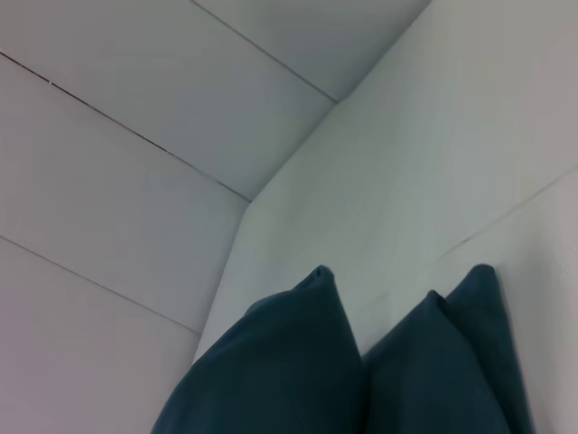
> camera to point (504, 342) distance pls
It's 36.5 cm away.
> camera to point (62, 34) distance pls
It's 108.1 cm away.
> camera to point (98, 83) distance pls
It's 115.1 cm away.
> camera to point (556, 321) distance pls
It's 34.2 cm away.
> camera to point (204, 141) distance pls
It's 121.4 cm away.
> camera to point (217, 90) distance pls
It's 111.2 cm away.
